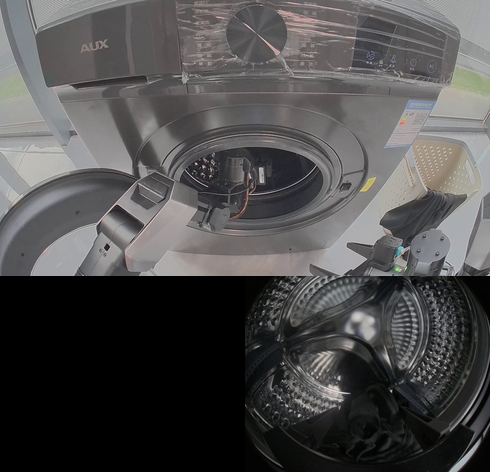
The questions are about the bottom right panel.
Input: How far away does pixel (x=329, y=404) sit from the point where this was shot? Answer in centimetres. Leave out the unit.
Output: 20.0
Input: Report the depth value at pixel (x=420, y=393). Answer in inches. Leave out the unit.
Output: 7.3
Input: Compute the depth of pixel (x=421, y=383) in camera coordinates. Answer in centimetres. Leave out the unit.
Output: 19.8
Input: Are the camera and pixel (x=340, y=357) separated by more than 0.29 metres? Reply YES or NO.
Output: NO.
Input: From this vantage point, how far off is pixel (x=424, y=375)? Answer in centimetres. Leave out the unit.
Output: 19.3
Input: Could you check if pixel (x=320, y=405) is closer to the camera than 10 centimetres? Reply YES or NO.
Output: NO.
